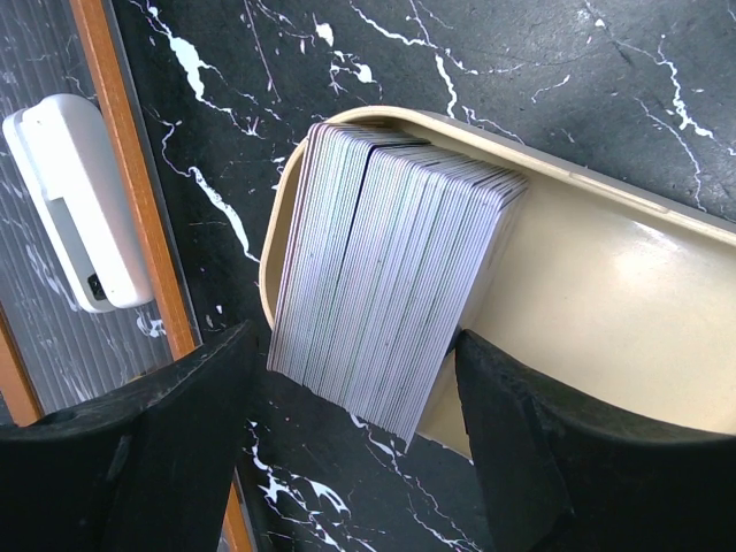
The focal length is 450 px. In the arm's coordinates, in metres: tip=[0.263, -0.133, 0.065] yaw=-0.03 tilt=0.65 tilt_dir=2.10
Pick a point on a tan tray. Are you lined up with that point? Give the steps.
Tan tray: at (612, 296)
Where the gripper would land if it went straight down: (354, 336)
Gap right in the picture ~ 0.080 m
Gap up in the picture ~ 0.010 m
Picture right, in the arm's axes = (cos(yaw), sin(yaw)) = (cos(-0.03), sin(-0.03)) = (1.000, -0.030)
Picture up, in the arm's axes = (-sin(yaw), cos(yaw)) = (0.030, 1.000)
Move = gap right * picture right + gap up * picture up = 0.080 * (1.000, -0.030) + 0.010 * (0.030, 1.000) = (0.080, 0.008) m
New position = tip + move = (0.263, -0.133) + (0.080, 0.008) = (0.343, -0.125) m
Length of the move = sqrt(0.080**2 + 0.008**2) = 0.080 m
Lined up (within 0.02 m)? 0.080 >= 0.02, so no
